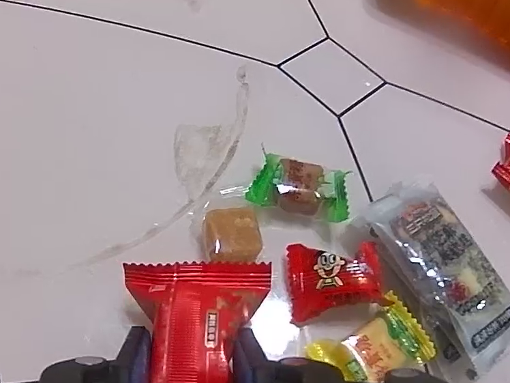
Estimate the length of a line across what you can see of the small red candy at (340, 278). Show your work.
Actual span: about 3.7 cm
Edges: (288, 285), (381, 273)
Apparent span = sqrt((381 - 288)^2 + (285 - 273)^2) = 94 px
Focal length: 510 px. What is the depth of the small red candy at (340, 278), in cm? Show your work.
Distance = focal length * actual span / apparent span = 510 * 3.7 / 94 = 20.1 cm
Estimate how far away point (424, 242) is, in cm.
19.0
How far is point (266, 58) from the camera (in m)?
0.272
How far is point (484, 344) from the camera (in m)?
0.170
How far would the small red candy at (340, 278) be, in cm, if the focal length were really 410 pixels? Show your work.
Distance = focal length * actual span / apparent span = 410 * 3.7 / 94 = 16.1 cm
